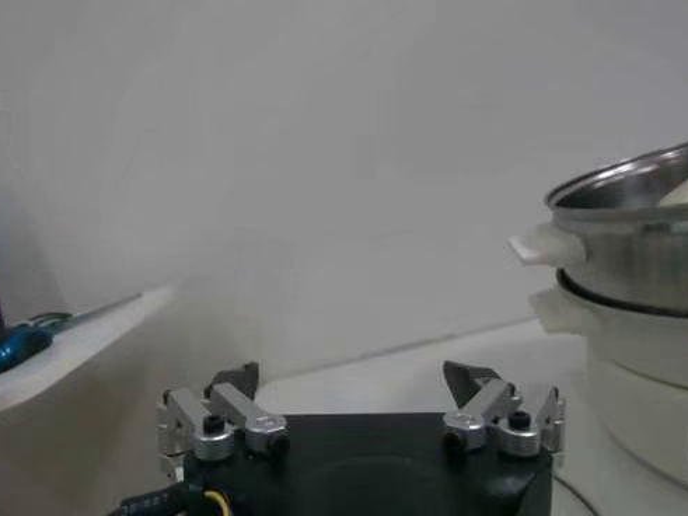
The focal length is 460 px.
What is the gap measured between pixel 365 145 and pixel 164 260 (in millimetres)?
369

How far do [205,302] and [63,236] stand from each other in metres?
0.261

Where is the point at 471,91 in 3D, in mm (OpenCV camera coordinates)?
(179, -234, 655)

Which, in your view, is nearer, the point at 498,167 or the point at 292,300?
the point at 498,167

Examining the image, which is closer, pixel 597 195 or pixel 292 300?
pixel 597 195

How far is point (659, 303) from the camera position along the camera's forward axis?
0.305 metres

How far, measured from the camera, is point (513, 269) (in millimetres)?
700

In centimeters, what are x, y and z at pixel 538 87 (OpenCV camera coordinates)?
(27.0, -23.6, 64.7)

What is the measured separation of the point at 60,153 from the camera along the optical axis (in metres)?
0.718

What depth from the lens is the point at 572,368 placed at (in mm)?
542

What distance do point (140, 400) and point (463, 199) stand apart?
0.640 metres

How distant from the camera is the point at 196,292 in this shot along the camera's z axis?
74.6cm

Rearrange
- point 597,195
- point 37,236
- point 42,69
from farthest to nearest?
point 37,236
point 42,69
point 597,195

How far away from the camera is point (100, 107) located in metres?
0.699

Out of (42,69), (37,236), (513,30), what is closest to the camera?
(513,30)

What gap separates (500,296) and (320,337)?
11.37 inches

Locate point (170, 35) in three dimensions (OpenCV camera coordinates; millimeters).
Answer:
(-257, -328, 670)

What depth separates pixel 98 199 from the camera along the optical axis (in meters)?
0.728

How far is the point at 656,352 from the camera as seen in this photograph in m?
0.319

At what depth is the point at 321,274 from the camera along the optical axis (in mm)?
725

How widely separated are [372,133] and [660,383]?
47.7cm

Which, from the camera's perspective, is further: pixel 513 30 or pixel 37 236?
pixel 37 236

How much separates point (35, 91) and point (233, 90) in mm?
320
